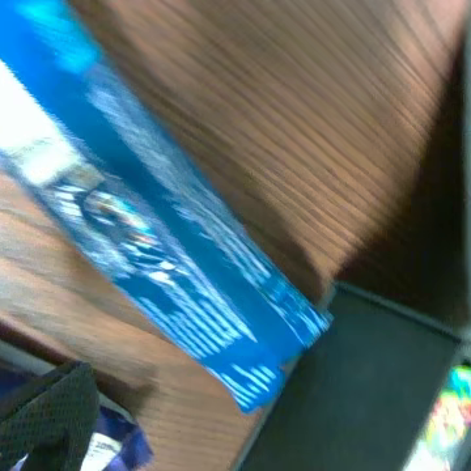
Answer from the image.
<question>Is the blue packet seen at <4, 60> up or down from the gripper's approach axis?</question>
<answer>Up.</answer>
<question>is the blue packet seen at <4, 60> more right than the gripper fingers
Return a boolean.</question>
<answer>False</answer>
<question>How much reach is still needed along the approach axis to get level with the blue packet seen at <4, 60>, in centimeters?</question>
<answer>3.9 cm.</answer>
